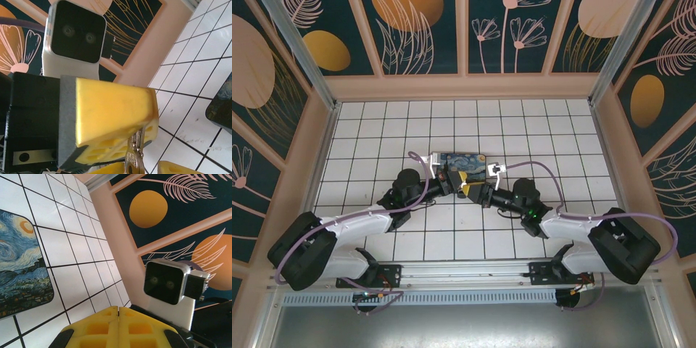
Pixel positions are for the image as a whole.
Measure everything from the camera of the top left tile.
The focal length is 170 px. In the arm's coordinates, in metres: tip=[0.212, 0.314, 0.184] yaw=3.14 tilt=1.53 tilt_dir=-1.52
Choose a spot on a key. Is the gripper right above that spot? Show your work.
Key: pixel (135, 157)
Spot straight below the gripper: (140, 170)
Gap right in the picture: about 0.008 m, ignoring height (the point only appears left of the landing spot because of the viewpoint)
Gap up in the picture: about -0.003 m
Picture right, in the arm's axes = (cos(yaw), sin(yaw)) = (cos(3.14), sin(3.14)) = (-1.000, 0.002)
Picture up, in the arm's axes = (-sin(yaw), cos(yaw)) = (-0.002, -1.000)
Move = gap right * picture right + gap up * picture up = 0.008 * (-1.000, 0.002) + (-0.003) * (-0.002, -1.000) = (-0.008, 0.003) m
New position = tip + move = (0.212, 0.314) + (-0.008, 0.003) = (0.204, 0.317) m
Distance to move = sqrt((-0.008)^2 + 0.003^2) = 0.009 m
Lined up (within 0.02 m)? 0.009 < 0.02, so yes
